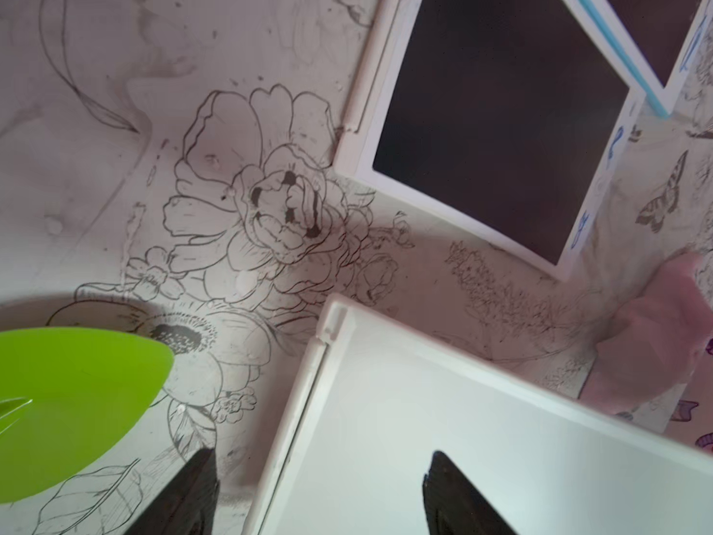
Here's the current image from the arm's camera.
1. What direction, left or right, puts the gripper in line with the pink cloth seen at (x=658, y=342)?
right
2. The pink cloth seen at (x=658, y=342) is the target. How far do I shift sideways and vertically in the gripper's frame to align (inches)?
right by 12.9 in, down by 4.0 in
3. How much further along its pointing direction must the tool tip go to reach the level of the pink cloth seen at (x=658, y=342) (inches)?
around 7.7 in
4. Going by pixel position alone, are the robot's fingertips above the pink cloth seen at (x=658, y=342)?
no
